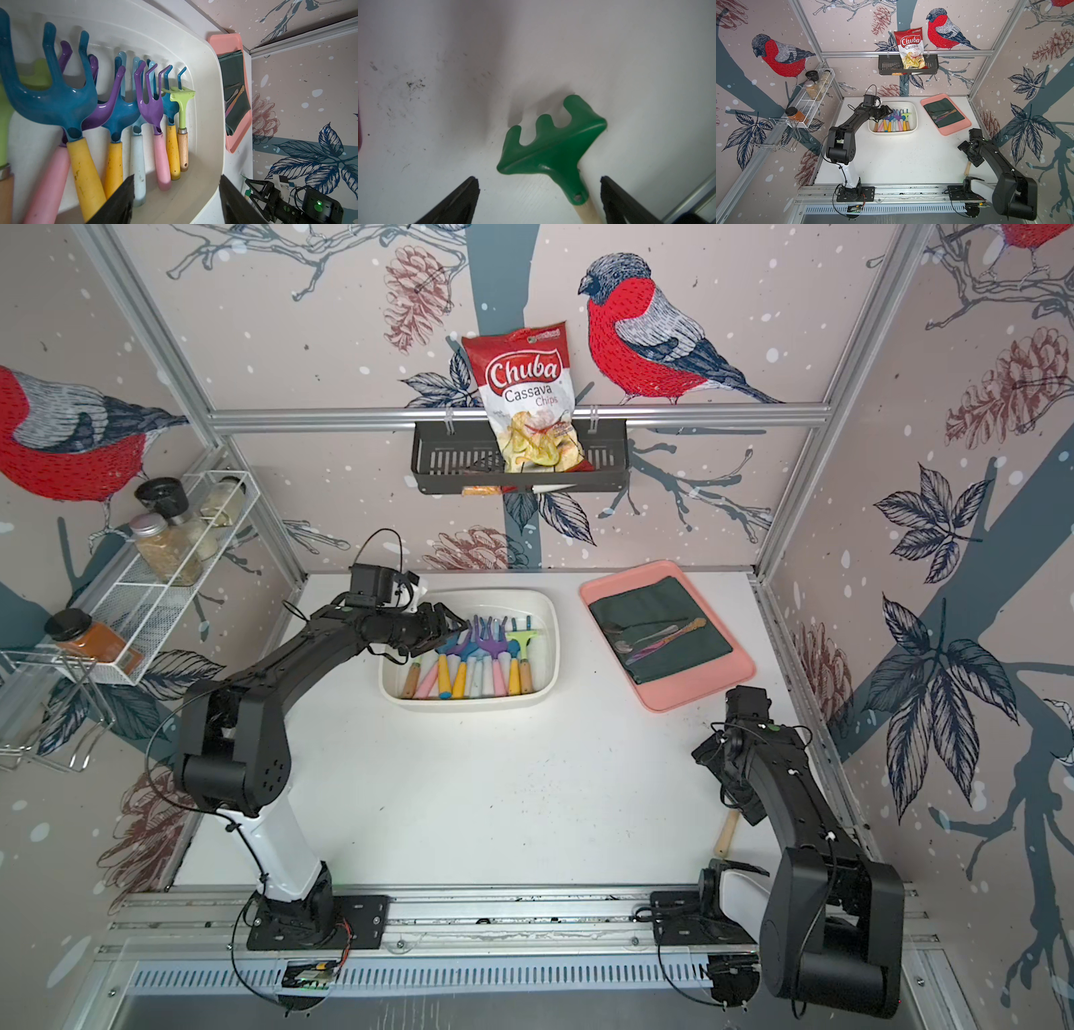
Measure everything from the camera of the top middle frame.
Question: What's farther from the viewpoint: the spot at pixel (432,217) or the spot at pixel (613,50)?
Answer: The spot at pixel (613,50).

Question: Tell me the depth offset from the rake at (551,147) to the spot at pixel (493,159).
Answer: About 0.048 m.

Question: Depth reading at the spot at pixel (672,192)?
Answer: About 0.124 m.

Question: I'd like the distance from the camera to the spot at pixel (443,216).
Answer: About 0.063 m.

